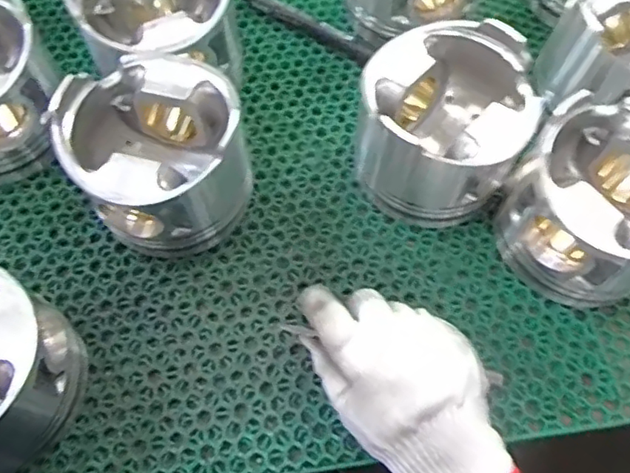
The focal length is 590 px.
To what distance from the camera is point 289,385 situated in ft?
1.260

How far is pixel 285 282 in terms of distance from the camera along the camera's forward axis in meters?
0.411

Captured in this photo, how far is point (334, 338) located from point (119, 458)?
0.155 m

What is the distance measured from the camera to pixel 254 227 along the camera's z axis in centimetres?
42.6

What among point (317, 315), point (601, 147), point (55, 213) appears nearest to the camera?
point (317, 315)

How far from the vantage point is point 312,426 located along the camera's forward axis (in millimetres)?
374

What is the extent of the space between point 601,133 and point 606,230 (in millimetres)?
81

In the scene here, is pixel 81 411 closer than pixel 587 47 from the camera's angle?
Yes

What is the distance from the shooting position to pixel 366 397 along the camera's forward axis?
330 millimetres

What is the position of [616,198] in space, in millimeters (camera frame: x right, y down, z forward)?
(201, -26, 391)

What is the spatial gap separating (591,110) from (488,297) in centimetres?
14.1

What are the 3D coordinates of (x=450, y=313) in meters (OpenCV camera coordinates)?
(0.092, 0.052, 0.403)

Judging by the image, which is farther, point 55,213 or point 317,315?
point 55,213

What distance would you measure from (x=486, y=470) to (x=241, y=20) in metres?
0.394

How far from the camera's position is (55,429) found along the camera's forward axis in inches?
13.84

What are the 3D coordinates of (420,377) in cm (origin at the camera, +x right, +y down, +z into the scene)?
(5.8, 7.7, 32.6)

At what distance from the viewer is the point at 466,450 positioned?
1.077 ft

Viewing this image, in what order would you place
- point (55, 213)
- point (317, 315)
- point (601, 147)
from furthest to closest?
point (55, 213) → point (601, 147) → point (317, 315)

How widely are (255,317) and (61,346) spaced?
12.2cm

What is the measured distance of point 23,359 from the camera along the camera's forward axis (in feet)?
0.998

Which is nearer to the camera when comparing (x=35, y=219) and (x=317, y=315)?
(x=317, y=315)

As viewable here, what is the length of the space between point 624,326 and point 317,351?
0.698 feet

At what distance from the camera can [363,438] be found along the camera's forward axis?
0.337m
